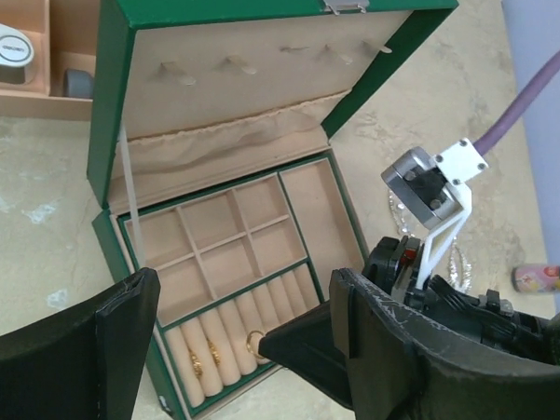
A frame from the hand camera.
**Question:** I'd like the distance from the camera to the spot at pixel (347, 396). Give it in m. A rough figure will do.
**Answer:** ~0.25 metres

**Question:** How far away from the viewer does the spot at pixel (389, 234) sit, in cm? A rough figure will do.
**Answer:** ~51 centimetres

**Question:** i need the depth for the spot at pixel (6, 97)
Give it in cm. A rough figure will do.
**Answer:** ~28 centimetres

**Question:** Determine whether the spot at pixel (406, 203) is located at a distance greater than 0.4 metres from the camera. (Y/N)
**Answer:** N

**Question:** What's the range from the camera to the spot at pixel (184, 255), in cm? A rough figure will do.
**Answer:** ~32 centimetres

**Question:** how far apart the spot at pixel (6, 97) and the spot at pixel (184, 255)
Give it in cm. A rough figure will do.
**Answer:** ~17 centimetres

